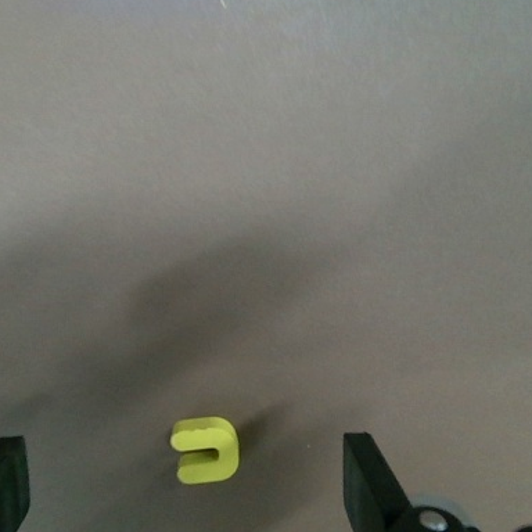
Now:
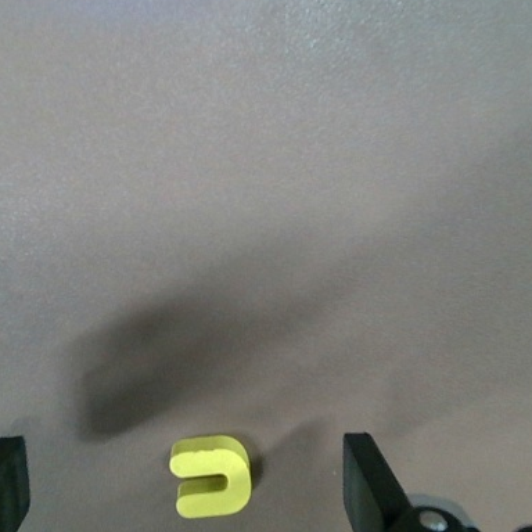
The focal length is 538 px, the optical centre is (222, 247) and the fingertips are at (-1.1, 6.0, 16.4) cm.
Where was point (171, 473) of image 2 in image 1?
[172, 448]
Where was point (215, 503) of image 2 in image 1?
[209, 472]
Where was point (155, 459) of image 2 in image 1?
[159, 429]
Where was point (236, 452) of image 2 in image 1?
[226, 430]
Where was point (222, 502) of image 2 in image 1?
[214, 471]
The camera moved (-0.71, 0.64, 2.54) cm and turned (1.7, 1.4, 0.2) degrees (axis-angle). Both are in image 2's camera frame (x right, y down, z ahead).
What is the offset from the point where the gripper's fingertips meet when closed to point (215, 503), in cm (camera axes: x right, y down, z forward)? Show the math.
Same point in image 1: (209, 472)
Lens distortion: small
Corrected for the turn = (209, 472) rotated by (-1.7, -1.4, -0.2) degrees = (196, 491)
Parallax in x = 196 - 215 = -19 px
Pixels from centre = 196 - 222 = -26 px
Depth = (focal length * move right - pixels from centre * move ahead) / parallax = (538 * (-0.71) - (-26) * 2.54) / (-19) = (-381.98 - (-66.04)) / (-19) = -315.94 / (-19) = 16.6 cm
Right of the camera = (x - centre x) * depth / focal length = (215 - 222) * 16.6 / 538 = -0.2 cm
Down from the camera = (y - centre y) * depth / focal length = (503 - 247) * 16.6 / 538 = 7.9 cm
Offset = (right, down, depth) - fingertips = (-0.2, 7.9, 16.6) - (-1.1, 6.0, 16.4) = (0.9, 1.9, 0.2) cm
If I closed now, would that point be between the fingertips? no
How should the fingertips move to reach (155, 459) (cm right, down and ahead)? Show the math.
Same point in image 1: (159, 429)
Lens distortion: small, but the shift is too small to rely on once the turn is undone
Depth ~ 17.2 cm
Right of the camera = (x - centre x) * depth / focal length = (155 - 222) * 17.2 / 538 = -2.1 cm
Down from the camera = (y - centre y) * depth / focal length = (459 - 247) * 17.2 / 538 = 6.8 cm
Offset = (right, down, depth) - fingertips = (-2.1, 6.8, 17.2) - (-1.1, 6.0, 16.4) = (-1.0, 0.8, 0.8) cm
If I closed now, would that point be between the fingertips? maybe
